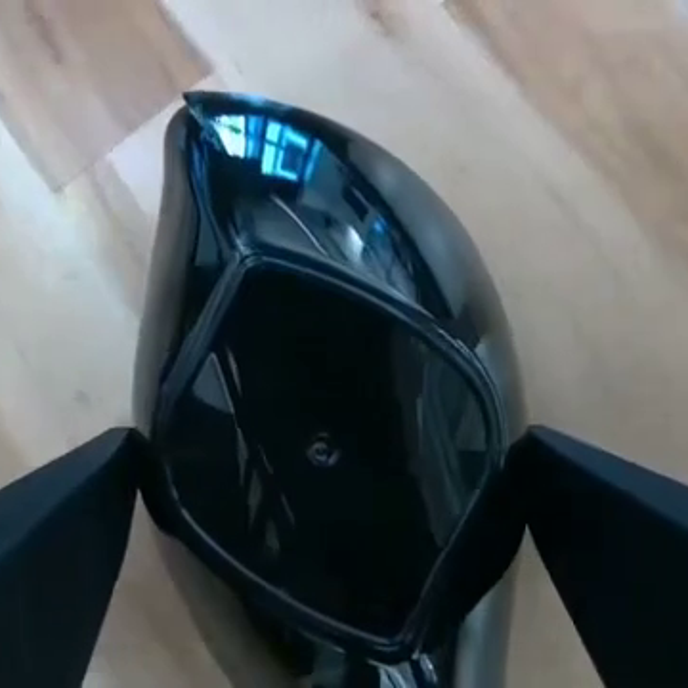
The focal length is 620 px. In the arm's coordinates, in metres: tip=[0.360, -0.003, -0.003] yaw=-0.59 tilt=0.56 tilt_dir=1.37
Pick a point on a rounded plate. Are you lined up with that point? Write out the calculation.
Rounded plate: pixel (322, 364)
Where the gripper would land: (337, 449)
Offset right in the image ≈ 0.000 m
Offset up in the image ≈ 0.012 m
Image right, in the arm's axes = (cos(yaw), sin(yaw)) = (cos(-0.59), sin(-0.59)) = (0.831, -0.556)
Image up, in the arm's axes = (-sin(yaw), cos(yaw)) = (0.556, 0.831)
Move = offset right × image right + offset up × image up = 0.000 × (0.831, -0.556) + 0.012 × (0.556, 0.831) = (0.007, 0.010) m
Target = tip + move = (0.360, -0.003) + (0.007, 0.010) = (0.367, 0.007) m
Length of the move = √(0.007² + 0.010²) = 0.012 m
Lined up (within 0.02 m)? 0.012 < 0.02, so yes
